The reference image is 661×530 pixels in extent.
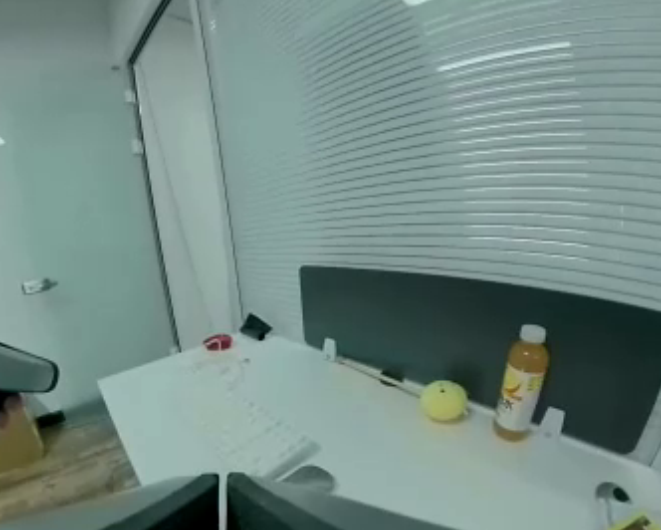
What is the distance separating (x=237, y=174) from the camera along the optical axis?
960mm

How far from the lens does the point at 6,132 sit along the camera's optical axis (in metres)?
1.045

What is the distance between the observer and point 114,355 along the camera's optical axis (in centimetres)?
145.4

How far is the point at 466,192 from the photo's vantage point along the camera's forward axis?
21.47 inches

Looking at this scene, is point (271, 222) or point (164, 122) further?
point (164, 122)

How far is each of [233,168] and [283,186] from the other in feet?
0.818

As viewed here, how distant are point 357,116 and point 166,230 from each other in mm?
1523

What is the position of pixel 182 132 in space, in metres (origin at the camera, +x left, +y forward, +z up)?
(0.784, 1.573, 0.795)

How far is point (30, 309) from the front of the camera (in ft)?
3.697

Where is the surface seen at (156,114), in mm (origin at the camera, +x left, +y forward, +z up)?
(955, 1575, 955)

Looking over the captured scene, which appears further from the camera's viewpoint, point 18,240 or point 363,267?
point 18,240

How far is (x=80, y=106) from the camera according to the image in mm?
1335

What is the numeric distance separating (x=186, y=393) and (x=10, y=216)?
1590 millimetres

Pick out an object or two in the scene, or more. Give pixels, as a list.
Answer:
- mouse [307,479]

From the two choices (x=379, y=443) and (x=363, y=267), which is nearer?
(x=379, y=443)

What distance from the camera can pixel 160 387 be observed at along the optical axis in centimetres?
59.2

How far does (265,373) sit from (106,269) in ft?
4.534

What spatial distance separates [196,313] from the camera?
6.178 feet
